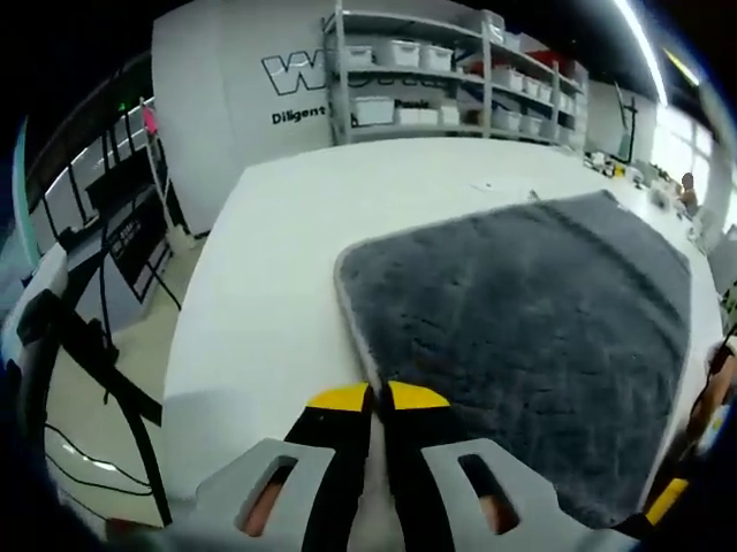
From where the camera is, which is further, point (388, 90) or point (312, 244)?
point (388, 90)

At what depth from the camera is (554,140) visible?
2.41m

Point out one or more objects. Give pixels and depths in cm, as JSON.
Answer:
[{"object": "white tabletop", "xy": [266, 300], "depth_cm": 19.5}, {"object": "grey towel", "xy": [531, 335], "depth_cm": 13.8}]

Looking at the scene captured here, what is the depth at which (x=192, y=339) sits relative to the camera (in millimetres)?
161

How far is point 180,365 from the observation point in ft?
0.46

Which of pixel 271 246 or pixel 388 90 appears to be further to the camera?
pixel 388 90

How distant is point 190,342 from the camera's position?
0.520 ft

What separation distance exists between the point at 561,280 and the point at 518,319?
8.4 cm

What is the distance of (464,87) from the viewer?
2223 mm

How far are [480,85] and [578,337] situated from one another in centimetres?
348.2

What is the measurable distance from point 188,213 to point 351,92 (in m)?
2.03

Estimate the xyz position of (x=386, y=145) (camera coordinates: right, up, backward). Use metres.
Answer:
(0.044, 0.422, -0.721)

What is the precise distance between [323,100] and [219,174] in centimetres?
122.7

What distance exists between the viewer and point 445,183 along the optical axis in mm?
395

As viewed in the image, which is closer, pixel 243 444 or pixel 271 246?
pixel 243 444

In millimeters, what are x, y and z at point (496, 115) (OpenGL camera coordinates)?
(1573, 2022, -2324)

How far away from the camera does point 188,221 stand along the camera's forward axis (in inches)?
74.35

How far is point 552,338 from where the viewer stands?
5.22 inches
